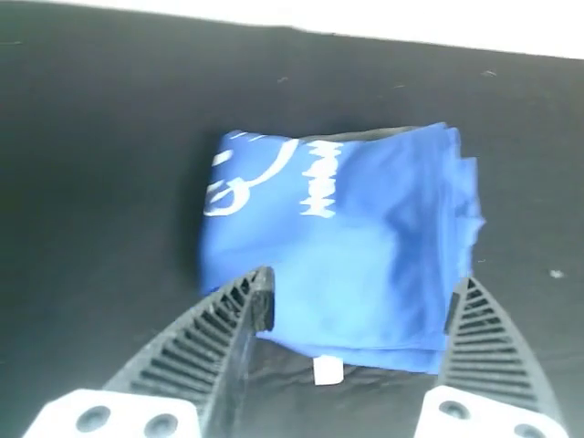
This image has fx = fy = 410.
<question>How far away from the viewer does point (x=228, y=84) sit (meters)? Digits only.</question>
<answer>0.347</answer>
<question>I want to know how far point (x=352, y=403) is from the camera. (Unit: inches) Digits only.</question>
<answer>11.9</answer>
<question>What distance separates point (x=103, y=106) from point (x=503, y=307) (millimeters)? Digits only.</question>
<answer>360</answer>
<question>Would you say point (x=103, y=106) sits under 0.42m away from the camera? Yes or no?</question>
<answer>yes</answer>
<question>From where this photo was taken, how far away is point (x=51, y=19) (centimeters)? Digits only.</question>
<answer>33.9</answer>
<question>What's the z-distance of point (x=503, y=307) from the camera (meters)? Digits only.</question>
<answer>0.337</answer>
